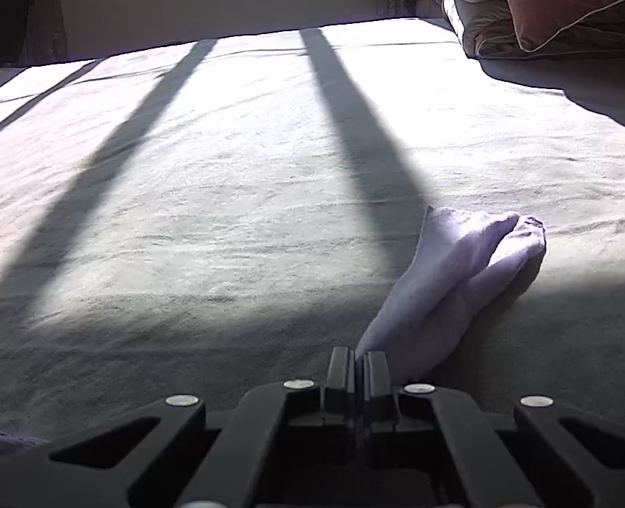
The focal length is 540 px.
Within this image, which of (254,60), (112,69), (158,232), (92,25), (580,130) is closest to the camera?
(158,232)

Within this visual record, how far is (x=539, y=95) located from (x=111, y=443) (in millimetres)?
697

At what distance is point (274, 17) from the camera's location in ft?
7.847

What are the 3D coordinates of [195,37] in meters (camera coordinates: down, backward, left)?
(-1.033, -2.422, 0.578)

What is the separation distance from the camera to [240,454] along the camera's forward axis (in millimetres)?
75

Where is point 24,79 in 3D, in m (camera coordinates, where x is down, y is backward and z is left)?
(-0.496, -1.366, 0.857)

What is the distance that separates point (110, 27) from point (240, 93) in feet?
6.612

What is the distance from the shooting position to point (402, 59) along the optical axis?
937 mm

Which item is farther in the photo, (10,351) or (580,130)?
(580,130)

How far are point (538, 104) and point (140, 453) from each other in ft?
2.155

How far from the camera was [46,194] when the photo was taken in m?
0.531

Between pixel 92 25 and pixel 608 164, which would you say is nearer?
pixel 608 164

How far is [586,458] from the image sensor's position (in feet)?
0.207

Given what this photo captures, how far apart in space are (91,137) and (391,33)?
79.6 centimetres

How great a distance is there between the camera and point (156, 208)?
464mm

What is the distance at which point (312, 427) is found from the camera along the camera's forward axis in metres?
0.093

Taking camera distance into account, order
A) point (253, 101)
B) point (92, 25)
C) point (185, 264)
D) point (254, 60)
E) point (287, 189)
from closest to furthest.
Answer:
point (185, 264) < point (287, 189) < point (253, 101) < point (254, 60) < point (92, 25)

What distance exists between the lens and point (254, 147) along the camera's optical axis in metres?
0.580

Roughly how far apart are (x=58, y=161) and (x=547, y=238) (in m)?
0.572

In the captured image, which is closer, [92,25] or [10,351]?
[10,351]

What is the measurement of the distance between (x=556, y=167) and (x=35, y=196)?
0.526 metres

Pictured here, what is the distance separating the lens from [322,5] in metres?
2.362

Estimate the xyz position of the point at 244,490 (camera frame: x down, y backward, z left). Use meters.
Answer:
(0.030, -0.063, 0.009)
